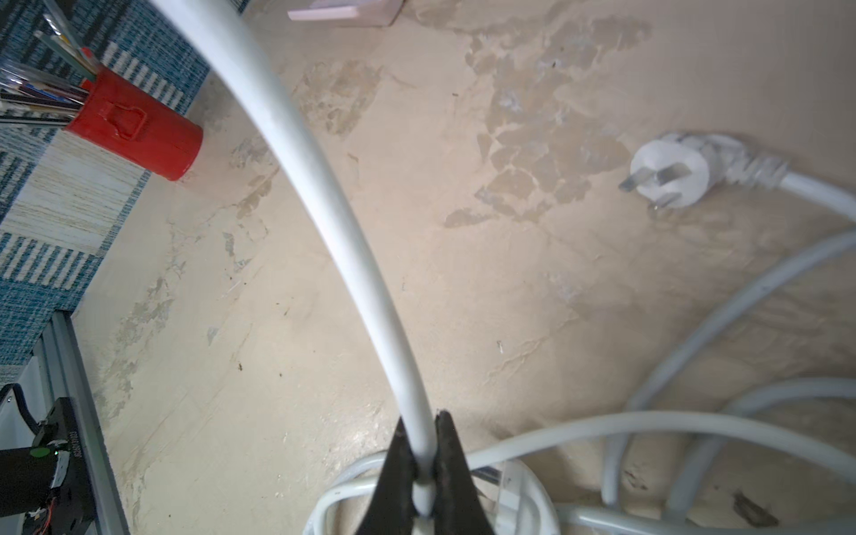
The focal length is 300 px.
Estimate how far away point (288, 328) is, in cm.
26.1
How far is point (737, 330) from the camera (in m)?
0.134
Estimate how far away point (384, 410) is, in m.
0.200
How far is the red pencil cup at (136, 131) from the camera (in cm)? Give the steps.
Physical size: about 8.4 cm
Edges: (121, 156), (156, 100)
Size in pixels = sqrt((156 - 121)^2 + (156 - 100)^2) = 66 px
Distance from the camera = focal length * physical size / size in pixels = 300 * 8.4 / 66 = 38.2 cm
